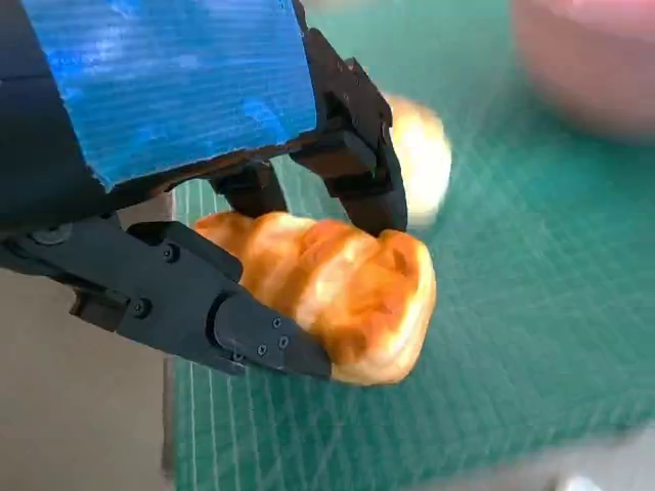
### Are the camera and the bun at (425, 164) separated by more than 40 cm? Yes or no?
no

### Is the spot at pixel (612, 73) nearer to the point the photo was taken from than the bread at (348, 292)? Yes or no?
no

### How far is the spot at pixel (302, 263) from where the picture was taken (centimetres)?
Depth: 14.4 cm.

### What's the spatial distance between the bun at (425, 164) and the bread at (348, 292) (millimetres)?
Roughly 96 mm.

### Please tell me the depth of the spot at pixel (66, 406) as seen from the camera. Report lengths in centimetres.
It's about 20.1 cm away.

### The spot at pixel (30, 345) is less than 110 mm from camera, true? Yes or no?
no

